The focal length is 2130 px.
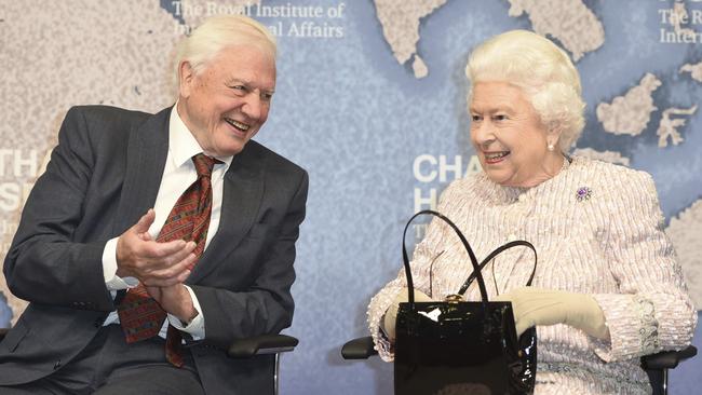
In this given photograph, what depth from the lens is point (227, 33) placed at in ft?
20.5

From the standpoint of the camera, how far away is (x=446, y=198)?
255 inches

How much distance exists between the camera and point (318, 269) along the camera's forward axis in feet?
26.1

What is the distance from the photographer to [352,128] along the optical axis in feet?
26.0

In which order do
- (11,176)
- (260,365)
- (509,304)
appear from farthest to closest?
(11,176), (260,365), (509,304)

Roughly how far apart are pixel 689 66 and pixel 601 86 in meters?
0.35

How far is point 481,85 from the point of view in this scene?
6078 mm

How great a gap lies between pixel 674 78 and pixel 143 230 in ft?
10.9

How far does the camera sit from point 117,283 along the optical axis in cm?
563

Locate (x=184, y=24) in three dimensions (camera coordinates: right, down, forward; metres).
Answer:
(-0.61, -0.64, 7.83)

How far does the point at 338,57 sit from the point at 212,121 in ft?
6.04

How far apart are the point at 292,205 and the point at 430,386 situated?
4.53ft

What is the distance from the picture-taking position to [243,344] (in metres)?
5.76

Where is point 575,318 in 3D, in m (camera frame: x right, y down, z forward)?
(0.56, 0.31, 5.36)

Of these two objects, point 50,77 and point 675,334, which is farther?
point 50,77

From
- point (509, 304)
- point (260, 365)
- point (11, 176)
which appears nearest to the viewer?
point (509, 304)

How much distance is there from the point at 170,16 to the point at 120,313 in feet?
7.29

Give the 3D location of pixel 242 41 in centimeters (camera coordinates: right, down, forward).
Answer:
(-32, -46, 623)

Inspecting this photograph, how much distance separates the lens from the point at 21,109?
25.5 ft

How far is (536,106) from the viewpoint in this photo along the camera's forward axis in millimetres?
5961

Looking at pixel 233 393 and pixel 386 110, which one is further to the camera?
pixel 386 110

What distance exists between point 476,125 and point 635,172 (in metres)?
0.48

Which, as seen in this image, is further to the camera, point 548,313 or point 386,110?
point 386,110
